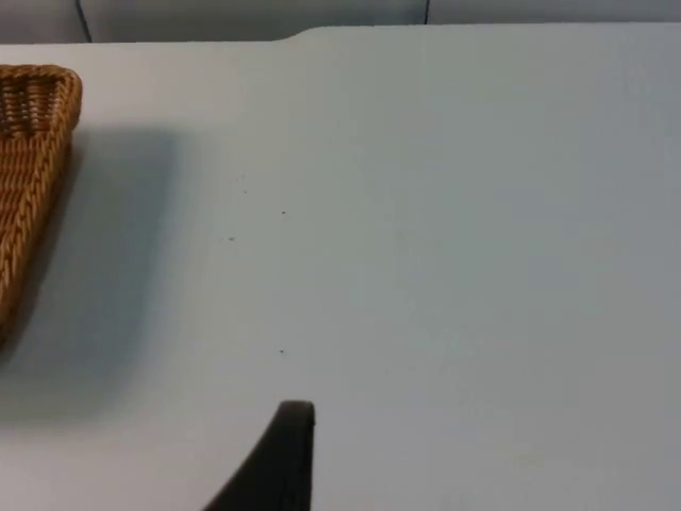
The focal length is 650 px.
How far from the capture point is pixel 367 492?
384 mm

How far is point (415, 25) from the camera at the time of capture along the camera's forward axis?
775 millimetres

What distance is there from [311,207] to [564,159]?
9.06 inches

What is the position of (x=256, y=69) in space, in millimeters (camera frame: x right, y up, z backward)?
(-86, 214, -681)

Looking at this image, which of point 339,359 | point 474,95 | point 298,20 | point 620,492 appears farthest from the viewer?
point 298,20

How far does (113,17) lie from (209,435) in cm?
56.7

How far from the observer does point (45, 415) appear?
42.2cm

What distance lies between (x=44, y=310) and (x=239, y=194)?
0.180m

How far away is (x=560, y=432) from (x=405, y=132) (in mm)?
316

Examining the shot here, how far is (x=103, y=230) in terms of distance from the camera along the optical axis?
0.531 m

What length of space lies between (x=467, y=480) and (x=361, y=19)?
573mm

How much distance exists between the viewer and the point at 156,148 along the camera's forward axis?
0.598 m

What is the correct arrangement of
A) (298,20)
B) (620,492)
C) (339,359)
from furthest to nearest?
(298,20), (339,359), (620,492)

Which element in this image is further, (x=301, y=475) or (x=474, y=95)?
(x=474, y=95)

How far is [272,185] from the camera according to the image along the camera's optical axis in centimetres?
56.3

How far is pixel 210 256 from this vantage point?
0.511 m

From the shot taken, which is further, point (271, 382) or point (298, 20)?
point (298, 20)

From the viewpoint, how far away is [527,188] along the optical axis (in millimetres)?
554

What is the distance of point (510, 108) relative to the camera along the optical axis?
0.631 meters

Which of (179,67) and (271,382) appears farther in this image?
(179,67)

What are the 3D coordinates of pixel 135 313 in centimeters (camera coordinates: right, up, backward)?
(-14.8, -2.9, -47.5)

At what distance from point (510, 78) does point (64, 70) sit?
1.387 ft

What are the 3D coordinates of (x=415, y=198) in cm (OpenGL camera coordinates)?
(6.5, 6.4, -54.9)
